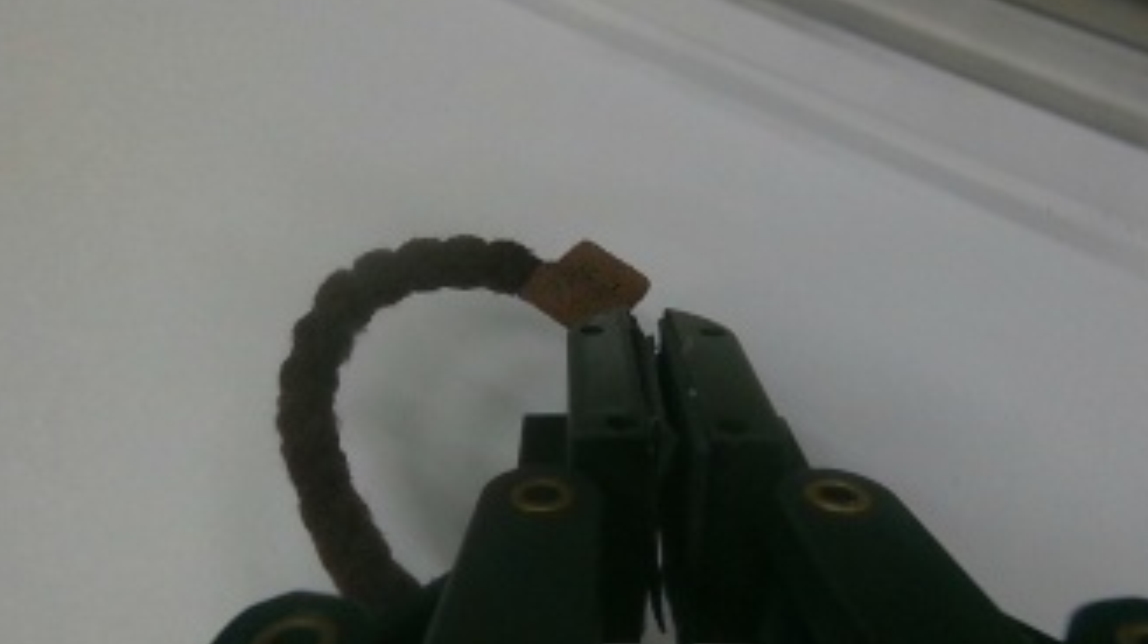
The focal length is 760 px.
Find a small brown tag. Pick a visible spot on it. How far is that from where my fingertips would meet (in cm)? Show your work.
Where the fingertips would meet: pixel (629, 379), depth ≈ 11.2 cm
Small brown tag: pixel (582, 285), depth ≈ 12.3 cm
Forward = object depth - fingertip depth = 12.3 - 11.2 = 1.1 cm
Right of the fingertips ≈ -0.7 cm
Down from the fingertips ≈ -1.5 cm
Straight-line distance = √(forward² + right² + down²) = √(1.1² + (-0.7)² + (-1.5)²) = 2.0 cm
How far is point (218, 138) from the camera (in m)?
0.188
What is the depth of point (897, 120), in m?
0.193
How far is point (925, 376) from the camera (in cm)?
16.1
